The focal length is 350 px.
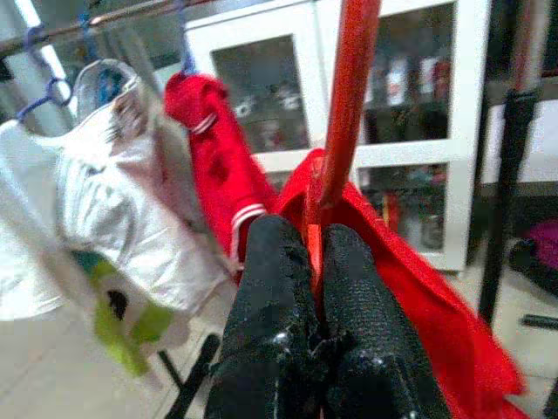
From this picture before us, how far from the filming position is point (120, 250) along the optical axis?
0.468 m

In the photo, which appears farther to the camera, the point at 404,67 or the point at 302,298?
the point at 404,67

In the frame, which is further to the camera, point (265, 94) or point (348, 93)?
point (265, 94)

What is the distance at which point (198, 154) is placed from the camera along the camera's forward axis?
1.465 ft

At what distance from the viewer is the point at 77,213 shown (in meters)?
0.447

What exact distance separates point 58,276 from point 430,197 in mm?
971

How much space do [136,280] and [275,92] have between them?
681 mm

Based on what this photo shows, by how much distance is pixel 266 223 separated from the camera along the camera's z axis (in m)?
0.083

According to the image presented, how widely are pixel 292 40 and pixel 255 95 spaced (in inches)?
7.33

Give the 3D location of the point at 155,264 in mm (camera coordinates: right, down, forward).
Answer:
(-166, 77, 469)

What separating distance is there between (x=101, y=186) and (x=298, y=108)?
27.02 inches

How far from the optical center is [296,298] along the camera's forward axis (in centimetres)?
6.2

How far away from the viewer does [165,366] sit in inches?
35.77

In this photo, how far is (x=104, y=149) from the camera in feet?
1.374

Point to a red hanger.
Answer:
(349, 105)

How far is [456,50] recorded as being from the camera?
82.3cm

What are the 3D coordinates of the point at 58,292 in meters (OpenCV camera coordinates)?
(-0.326, 0.128, 0.515)

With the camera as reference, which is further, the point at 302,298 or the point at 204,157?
the point at 204,157
